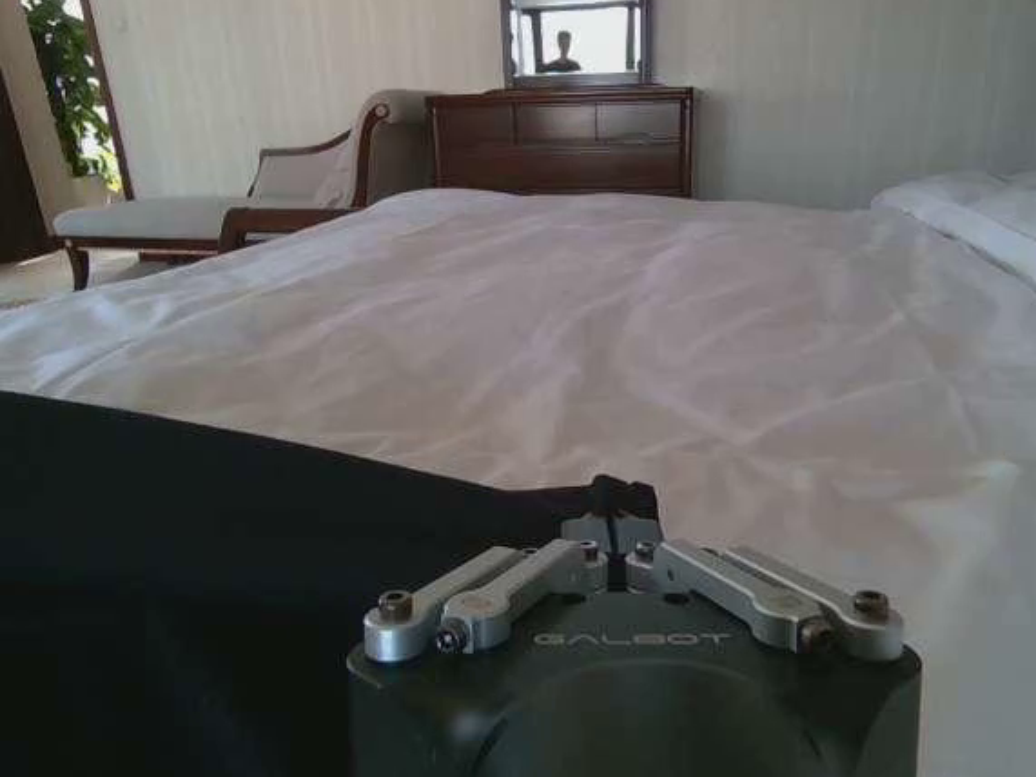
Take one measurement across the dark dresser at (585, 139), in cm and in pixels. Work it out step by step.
Actual size: about 113.2 cm
Edges: (430, 136), (691, 142)
Size in pixels = sqrt((691 - 430)^2 + (142 - 136)^2) = 261 px
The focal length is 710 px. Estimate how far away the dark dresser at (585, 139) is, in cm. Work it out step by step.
Distance = focal length * actual size / size in pixels = 710 * 113.2 / 261 = 307.9 cm
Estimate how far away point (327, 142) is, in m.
3.647
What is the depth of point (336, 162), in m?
3.488
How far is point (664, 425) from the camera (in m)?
0.466
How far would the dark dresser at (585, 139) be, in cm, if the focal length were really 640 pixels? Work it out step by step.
Distance = focal length * actual size / size in pixels = 640 * 113.2 / 261 = 277.6 cm
